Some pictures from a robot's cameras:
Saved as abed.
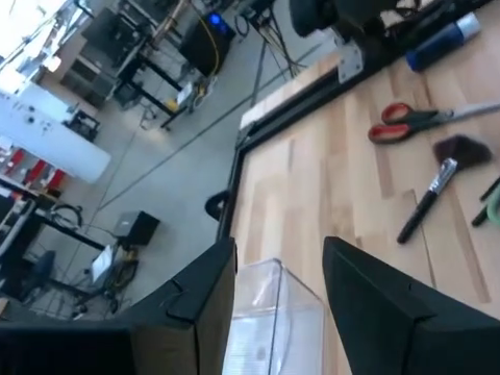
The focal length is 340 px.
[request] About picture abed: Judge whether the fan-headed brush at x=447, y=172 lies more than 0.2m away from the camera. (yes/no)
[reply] yes
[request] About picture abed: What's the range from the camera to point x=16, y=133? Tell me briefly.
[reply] Looks like 4.97m.
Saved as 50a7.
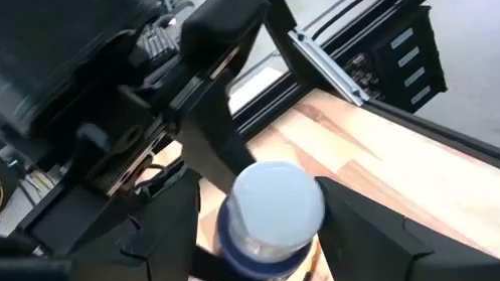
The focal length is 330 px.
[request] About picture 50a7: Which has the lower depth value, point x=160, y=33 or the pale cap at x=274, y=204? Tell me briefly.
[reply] It looks like the pale cap at x=274, y=204 is nearer.
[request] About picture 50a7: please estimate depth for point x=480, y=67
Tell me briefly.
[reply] I'd estimate 1.41m.
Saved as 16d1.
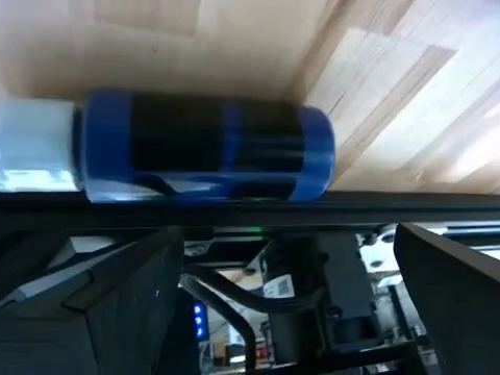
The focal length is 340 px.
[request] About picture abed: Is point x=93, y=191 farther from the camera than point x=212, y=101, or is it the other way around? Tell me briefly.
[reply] The farther one is point x=93, y=191.
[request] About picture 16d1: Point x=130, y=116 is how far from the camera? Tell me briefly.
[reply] 0.09m, roughly.
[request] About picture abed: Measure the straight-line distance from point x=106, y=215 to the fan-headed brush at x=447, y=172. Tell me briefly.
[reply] Around 4.74m.
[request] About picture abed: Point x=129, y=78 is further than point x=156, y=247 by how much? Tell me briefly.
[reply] Close to 1.28m.
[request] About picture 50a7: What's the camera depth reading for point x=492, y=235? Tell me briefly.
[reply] It's 0.27m away.
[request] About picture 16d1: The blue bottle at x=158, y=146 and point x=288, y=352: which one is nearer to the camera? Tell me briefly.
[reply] The blue bottle at x=158, y=146, it seems.
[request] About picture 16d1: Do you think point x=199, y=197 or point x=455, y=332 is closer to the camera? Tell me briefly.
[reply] Point x=455, y=332 is the nearer one.
